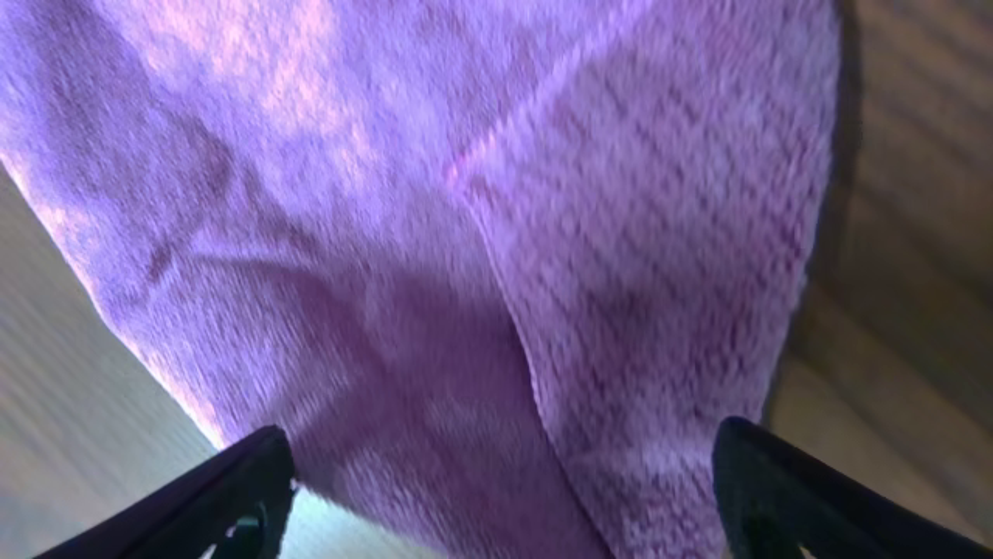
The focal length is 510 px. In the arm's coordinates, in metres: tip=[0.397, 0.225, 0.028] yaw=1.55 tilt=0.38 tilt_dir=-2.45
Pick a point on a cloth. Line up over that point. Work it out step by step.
Cloth: pixel (429, 218)
Going straight down, the gripper lands at: (519, 411)
Gap right in the image ≈ -0.023 m
Gap up in the image ≈ 0.045 m
Image right, in the arm's axes = (cos(yaw), sin(yaw)) = (cos(1.55), sin(1.55)) = (0.021, 1.000)
Image up, in the arm's axes = (-sin(yaw), cos(yaw)) = (-1.000, 0.021)
Move = gap right × image right + gap up × image up = -0.023 × (0.021, 1.000) + 0.045 × (-1.000, 0.021) = (-0.045, -0.022) m
New position = tip + move = (0.397, 0.225) + (-0.045, -0.022) = (0.352, 0.203) m
Length of the move = √((-0.045)² + (-0.022)²) = 0.050 m
Already lined up (within 0.02 m)? 0.050 ≥ 0.02, so no
